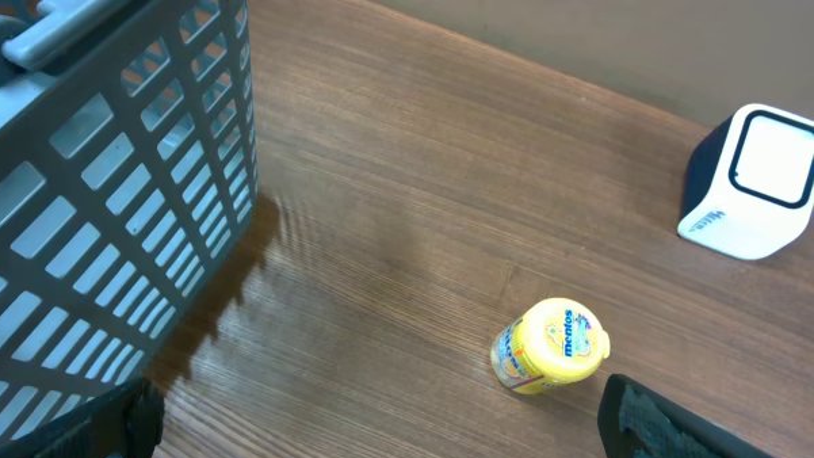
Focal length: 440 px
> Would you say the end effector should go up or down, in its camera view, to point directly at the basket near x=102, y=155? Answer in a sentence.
To line up on the basket, the camera view shows the gripper should go up.
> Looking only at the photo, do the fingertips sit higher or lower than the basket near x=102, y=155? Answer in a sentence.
In the photo, the fingertips appear lower than the basket near x=102, y=155.
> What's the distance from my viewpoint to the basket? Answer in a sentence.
The basket sits 18.0 cm from the camera.
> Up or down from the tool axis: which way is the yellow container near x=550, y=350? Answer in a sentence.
To aim directly at the yellow container near x=550, y=350, the end effector must shift, in its own frame, down.
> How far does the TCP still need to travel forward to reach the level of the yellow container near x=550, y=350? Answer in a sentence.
Along the tool axis, the yellow container sits beyond the tool tip by 15.9 cm.
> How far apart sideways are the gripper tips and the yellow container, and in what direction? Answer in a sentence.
The lateral offset of the yellow container from the gripper fingertips is 11.2 cm right.
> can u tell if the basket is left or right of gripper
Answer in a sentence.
In this image, the basket sits on the gripper's left.
